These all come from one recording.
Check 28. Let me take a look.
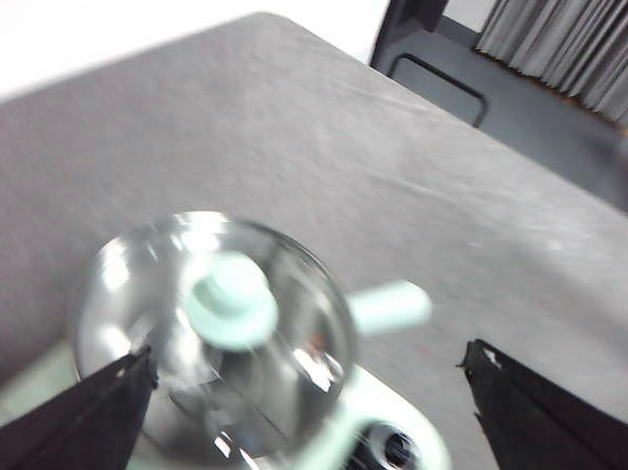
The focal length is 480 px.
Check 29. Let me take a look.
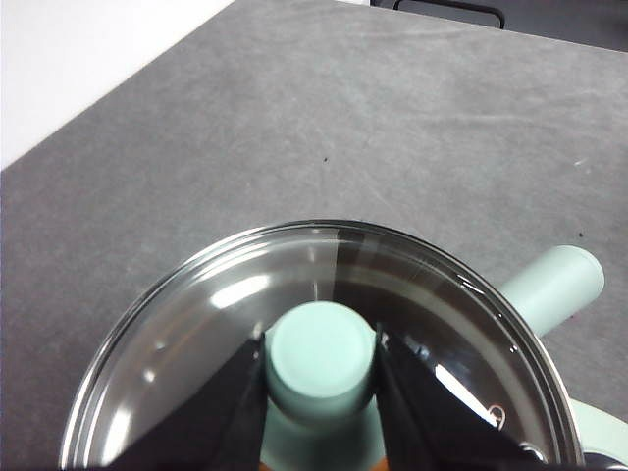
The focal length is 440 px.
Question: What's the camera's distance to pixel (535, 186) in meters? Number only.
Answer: 0.433

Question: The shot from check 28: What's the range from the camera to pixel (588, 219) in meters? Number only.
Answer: 0.727

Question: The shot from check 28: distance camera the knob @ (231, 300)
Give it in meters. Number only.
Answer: 0.242

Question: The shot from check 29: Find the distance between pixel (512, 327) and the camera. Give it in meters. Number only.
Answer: 0.161

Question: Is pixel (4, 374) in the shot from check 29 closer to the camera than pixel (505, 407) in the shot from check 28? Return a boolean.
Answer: False

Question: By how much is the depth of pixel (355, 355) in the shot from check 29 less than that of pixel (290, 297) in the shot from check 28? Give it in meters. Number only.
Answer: 0.193

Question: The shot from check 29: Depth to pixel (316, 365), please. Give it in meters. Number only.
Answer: 0.107

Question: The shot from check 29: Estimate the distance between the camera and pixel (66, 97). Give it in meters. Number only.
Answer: 0.492

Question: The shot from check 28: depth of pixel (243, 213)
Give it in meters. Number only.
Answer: 0.542

